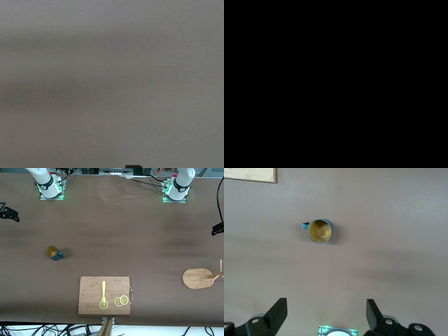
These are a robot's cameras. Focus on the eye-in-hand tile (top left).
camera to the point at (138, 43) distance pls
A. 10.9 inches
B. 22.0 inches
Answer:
B.
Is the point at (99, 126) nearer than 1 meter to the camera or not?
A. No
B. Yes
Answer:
B.
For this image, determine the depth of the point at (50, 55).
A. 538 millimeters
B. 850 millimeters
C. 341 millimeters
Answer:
A.
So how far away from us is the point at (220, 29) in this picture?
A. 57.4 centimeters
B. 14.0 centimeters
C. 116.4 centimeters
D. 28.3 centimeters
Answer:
A.
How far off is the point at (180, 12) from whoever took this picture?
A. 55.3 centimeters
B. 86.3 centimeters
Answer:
A.
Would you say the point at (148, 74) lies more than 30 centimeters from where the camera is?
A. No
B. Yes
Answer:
B.
